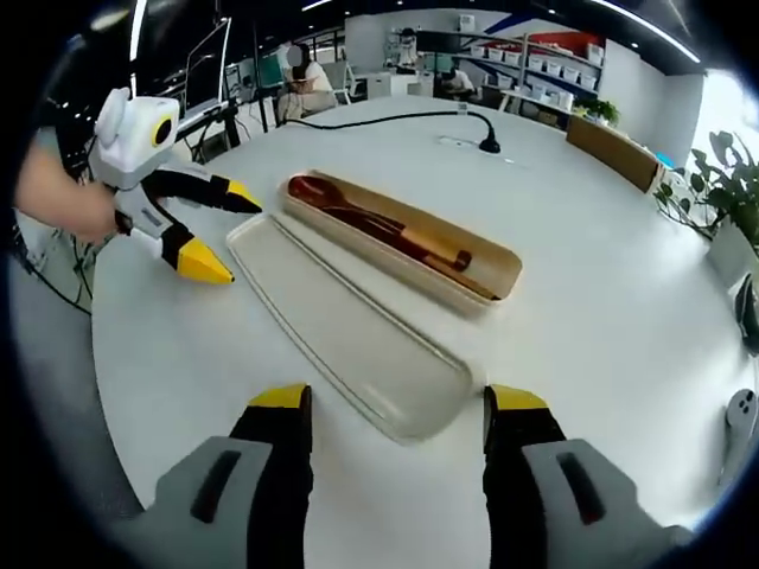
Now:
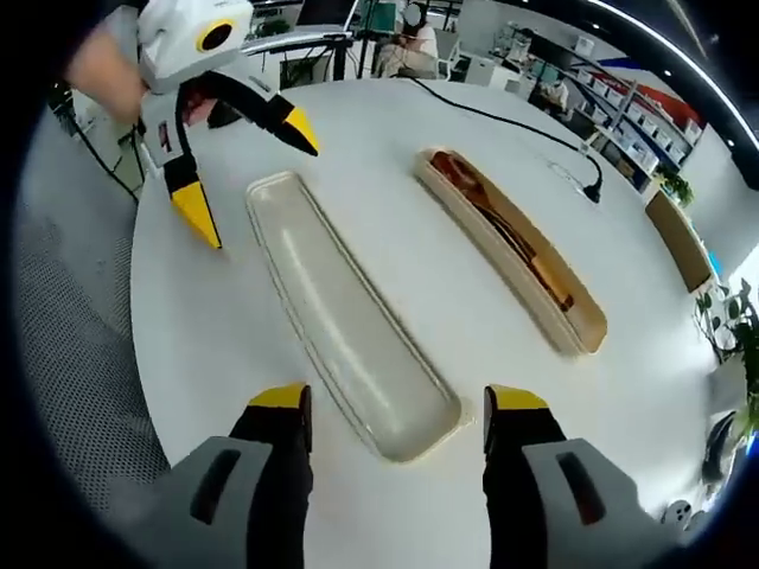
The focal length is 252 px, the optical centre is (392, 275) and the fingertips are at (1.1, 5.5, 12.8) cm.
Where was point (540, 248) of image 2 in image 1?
[411, 219]
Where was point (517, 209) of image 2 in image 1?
[375, 193]
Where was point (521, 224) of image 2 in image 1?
[382, 206]
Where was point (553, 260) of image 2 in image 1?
[432, 224]
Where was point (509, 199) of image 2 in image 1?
[366, 188]
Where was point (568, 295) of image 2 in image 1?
[461, 252]
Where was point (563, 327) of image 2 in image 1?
[454, 288]
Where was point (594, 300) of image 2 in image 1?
[498, 244]
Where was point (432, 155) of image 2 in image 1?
[287, 186]
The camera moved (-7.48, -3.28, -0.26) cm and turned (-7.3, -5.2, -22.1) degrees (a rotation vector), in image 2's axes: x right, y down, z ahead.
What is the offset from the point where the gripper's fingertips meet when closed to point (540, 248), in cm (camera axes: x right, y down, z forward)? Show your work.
Same point in image 1: (411, 219)
Lens distortion: too large to triangulate
Estimated depth ≈ 18.9 cm
Right of the camera ≈ 12.7 cm
Down from the camera ≈ -2.4 cm
Offset = (right, down, depth) − fingertips = (12.7, -2.4, 18.9) − (1.1, 5.5, 12.8) = (11.6, -7.9, 6.1) cm
If I closed now, would that point be between the fingertips? no
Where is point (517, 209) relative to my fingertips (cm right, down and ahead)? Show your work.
Same point in image 1: (375, 193)
Lens distortion: too large to triangulate
Estimated depth ≈ 20.0 cm
Right of the camera ≈ 11.2 cm
Down from the camera ≈ -6.0 cm
Offset = (right, down, depth) − fingertips = (11.2, -6.0, 20.0) − (1.1, 5.5, 12.8) = (10.1, -11.5, 7.2) cm
If I closed now, would that point be between the fingertips? no
